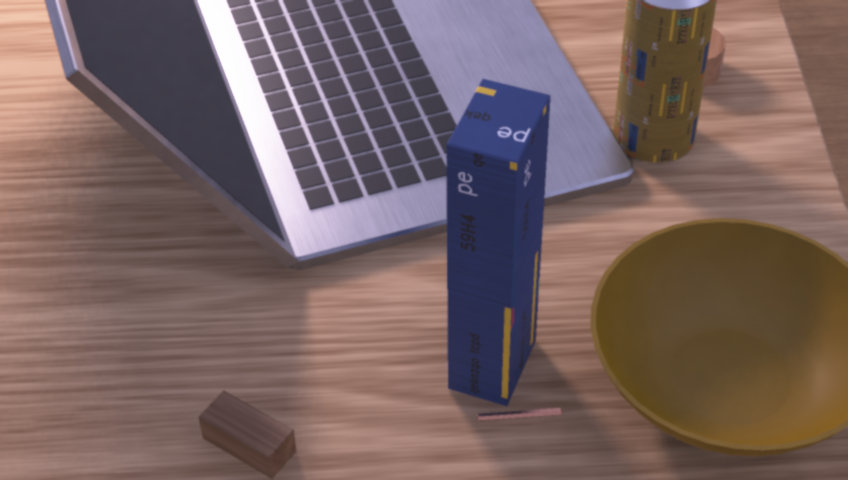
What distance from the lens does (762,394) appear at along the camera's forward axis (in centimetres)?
86.6

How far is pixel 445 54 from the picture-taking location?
105.5cm

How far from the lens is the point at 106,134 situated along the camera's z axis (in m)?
1.024

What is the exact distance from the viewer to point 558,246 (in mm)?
949

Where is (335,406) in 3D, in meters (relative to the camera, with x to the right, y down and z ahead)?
(-0.050, 0.094, 0.870)

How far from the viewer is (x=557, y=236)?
3.134 ft

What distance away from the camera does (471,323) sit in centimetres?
82.5

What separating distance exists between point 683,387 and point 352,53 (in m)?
0.342

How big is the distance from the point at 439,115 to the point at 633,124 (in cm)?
12.8

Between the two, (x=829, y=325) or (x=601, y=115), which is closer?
(x=829, y=325)

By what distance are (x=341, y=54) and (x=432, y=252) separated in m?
0.182

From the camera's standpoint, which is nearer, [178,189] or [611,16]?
[178,189]

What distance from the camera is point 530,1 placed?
1.092 metres

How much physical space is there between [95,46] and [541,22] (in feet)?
1.194

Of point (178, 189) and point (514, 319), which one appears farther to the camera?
point (178, 189)

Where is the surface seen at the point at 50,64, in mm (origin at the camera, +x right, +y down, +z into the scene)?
(-259, -122, 1072)

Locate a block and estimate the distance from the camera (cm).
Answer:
(247, 434), 83.2 cm

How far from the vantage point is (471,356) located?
0.846 m
